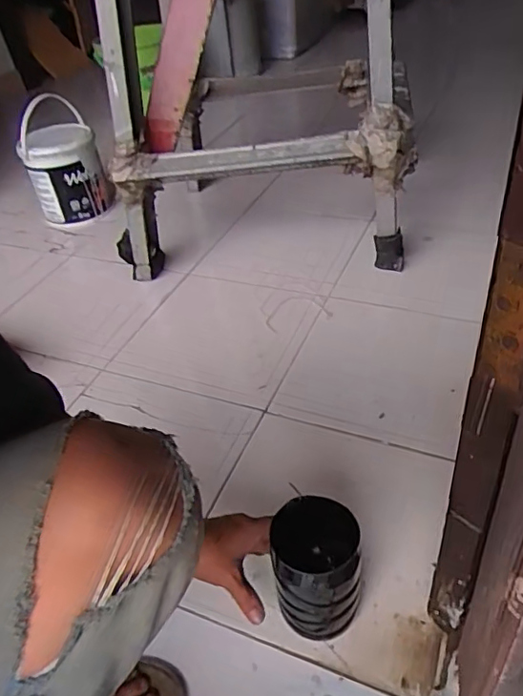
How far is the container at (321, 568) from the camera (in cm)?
53.7
